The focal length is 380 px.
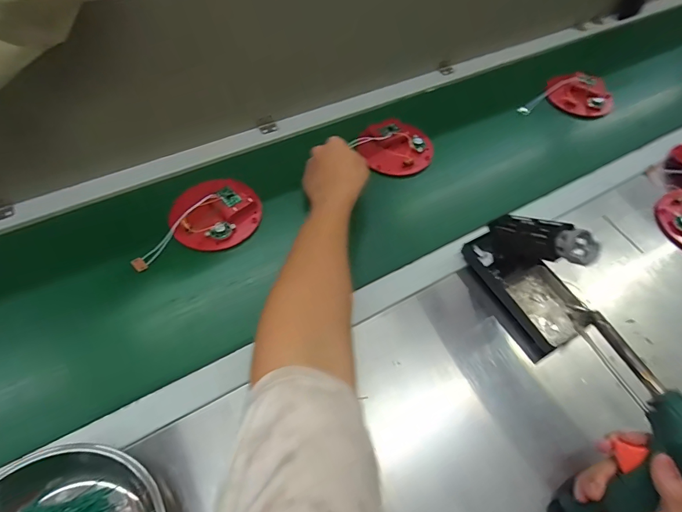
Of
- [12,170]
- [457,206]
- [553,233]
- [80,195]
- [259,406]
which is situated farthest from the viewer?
[457,206]

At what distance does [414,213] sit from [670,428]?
0.899 m

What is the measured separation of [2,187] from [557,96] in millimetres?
929

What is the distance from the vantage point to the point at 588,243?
15.38 inches

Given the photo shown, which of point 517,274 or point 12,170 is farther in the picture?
point 12,170

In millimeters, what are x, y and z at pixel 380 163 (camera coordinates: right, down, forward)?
(62, -146, 600)

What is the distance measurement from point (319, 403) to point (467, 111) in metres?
0.921

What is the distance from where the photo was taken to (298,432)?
0.207 m

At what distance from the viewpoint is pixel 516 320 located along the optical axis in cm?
46.9

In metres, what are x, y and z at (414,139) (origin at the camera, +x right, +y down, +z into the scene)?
(0.122, -0.193, 0.628)

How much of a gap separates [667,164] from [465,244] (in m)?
0.451

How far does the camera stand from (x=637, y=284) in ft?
1.641

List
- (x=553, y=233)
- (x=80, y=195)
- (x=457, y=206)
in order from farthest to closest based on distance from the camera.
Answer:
(x=457, y=206)
(x=80, y=195)
(x=553, y=233)

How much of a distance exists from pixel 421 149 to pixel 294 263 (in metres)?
0.387

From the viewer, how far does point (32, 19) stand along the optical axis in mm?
382

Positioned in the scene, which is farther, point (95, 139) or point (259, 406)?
point (95, 139)

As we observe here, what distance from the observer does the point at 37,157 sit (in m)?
0.566

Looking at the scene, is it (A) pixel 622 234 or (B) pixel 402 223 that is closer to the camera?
(A) pixel 622 234

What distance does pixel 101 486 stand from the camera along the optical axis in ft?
1.217

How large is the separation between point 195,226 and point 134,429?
252 millimetres

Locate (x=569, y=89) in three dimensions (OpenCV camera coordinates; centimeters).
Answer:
(43.9, -32.0, 71.9)

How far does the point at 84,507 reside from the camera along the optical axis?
1.175ft

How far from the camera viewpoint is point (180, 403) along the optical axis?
42.7 cm
